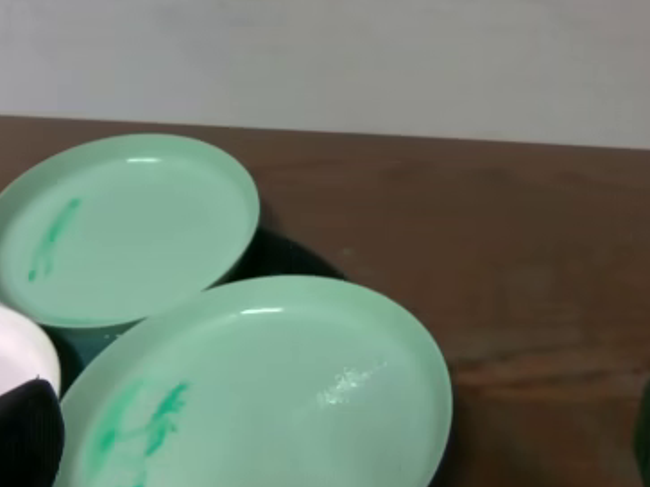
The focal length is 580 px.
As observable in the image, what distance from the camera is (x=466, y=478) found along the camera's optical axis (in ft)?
0.902

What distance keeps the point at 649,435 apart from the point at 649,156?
1.832ft

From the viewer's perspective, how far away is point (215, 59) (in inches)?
23.16

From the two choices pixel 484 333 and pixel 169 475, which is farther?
pixel 484 333

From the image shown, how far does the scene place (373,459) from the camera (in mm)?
267

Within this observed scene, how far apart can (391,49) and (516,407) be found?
1.241ft

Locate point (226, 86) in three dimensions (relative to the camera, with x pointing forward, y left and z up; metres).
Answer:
(0.602, 0.102, 0.164)

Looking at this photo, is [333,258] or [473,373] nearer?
[473,373]

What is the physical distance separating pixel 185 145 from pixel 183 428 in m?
0.241

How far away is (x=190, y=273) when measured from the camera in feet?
1.234

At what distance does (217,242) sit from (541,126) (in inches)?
14.65

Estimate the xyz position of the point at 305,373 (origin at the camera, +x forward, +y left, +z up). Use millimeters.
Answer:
(310, 10, -68)

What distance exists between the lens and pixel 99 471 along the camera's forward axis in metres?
0.263

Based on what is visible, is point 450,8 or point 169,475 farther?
point 450,8

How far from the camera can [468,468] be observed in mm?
280

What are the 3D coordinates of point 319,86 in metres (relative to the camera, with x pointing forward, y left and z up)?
(0.593, 0.005, 0.162)

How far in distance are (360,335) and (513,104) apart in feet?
1.188

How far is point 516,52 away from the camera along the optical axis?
55.1 centimetres

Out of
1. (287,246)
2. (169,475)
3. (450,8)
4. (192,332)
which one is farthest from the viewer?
(450,8)

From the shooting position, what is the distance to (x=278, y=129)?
624mm

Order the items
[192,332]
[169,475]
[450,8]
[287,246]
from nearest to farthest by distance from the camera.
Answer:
[169,475], [192,332], [287,246], [450,8]

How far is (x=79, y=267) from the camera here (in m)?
0.382

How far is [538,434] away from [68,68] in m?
0.567
